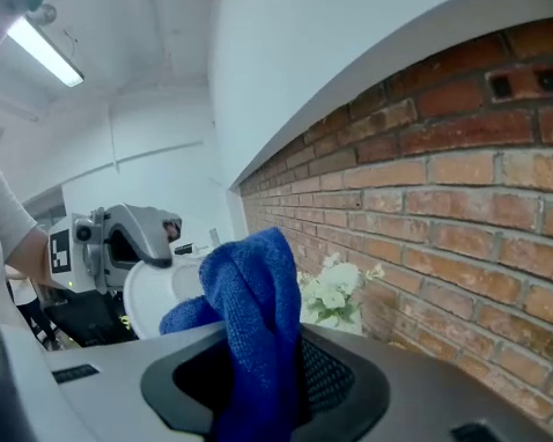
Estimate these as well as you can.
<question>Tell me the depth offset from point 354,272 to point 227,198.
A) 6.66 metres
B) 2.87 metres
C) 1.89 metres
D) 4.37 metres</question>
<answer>C</answer>
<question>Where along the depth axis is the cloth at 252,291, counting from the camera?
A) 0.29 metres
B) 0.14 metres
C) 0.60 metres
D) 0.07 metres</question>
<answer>D</answer>
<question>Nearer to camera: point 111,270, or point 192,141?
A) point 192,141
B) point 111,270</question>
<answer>B</answer>
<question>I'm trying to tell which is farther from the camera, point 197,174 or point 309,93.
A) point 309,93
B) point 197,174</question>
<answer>B</answer>
